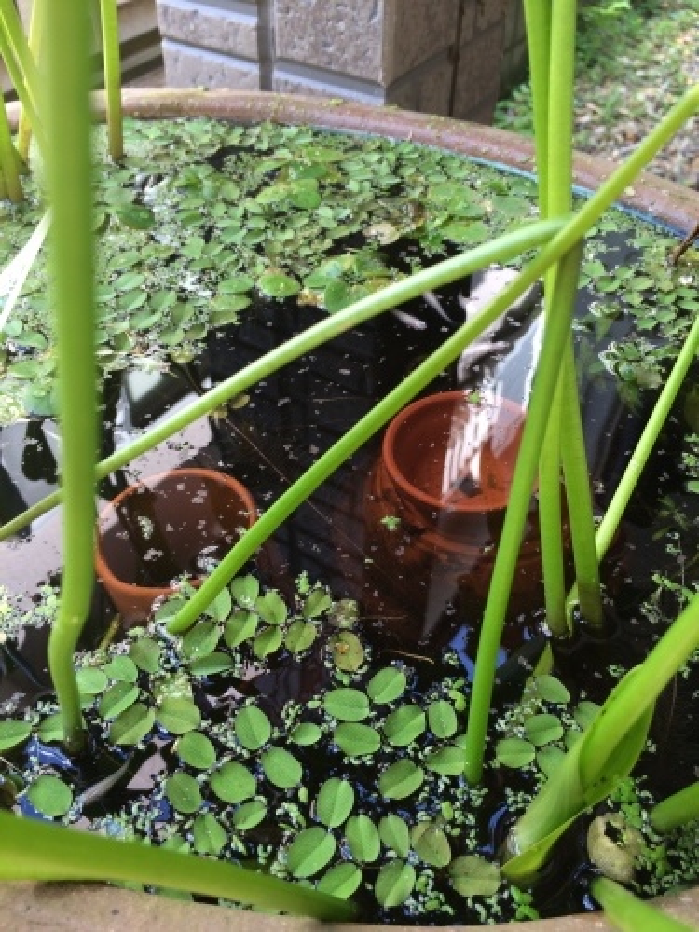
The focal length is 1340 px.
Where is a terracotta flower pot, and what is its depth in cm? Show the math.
Location: (446, 507)
Edge pixels: (431, 634), (457, 392)
Apparent size = sqrt((457 - 431)**2 + (634 - 392)**2) = 243 px
Physical size ~ 13.9 cm
Depth = focal length * physical size / apparent size = 1340 * 13.9 / 243 = 76.7 cm
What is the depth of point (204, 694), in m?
0.67
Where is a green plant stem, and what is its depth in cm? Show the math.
Location: (515, 520)
Edge pixels: (465, 772), (576, 246)
Apparent size = sqrt((576 - 465)**2 + (772 - 246)**2) = 538 px
Physical size ~ 21.4 cm
Depth = focal length * physical size / apparent size = 1340 * 21.4 / 538 = 53.3 cm
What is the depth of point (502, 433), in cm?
82.7
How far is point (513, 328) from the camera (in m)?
0.92
